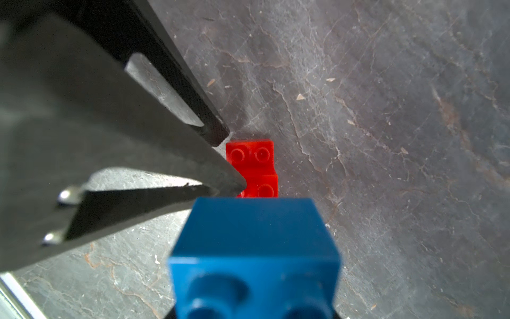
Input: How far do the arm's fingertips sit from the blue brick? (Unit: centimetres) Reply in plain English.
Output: The blue brick is 6.5 cm away.
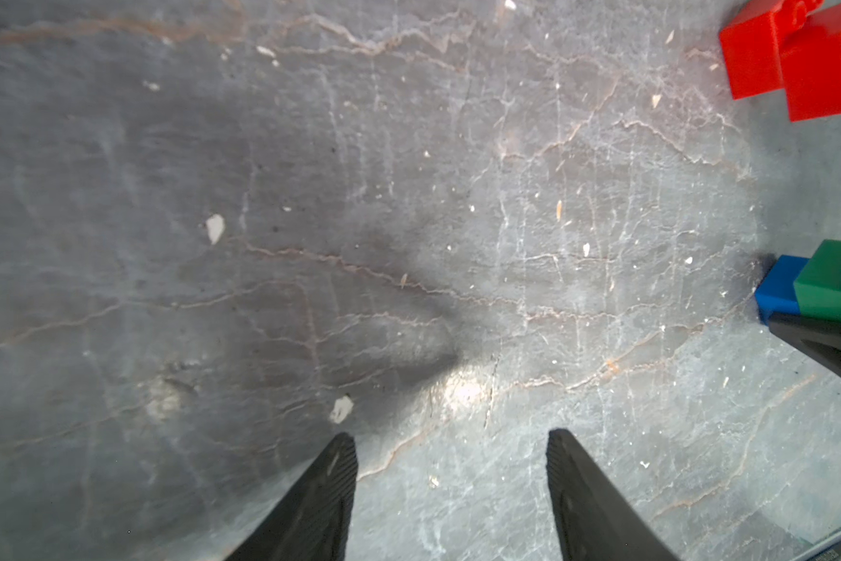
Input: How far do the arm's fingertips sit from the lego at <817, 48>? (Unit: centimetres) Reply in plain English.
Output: The lego at <817, 48> is 20.1 cm away.
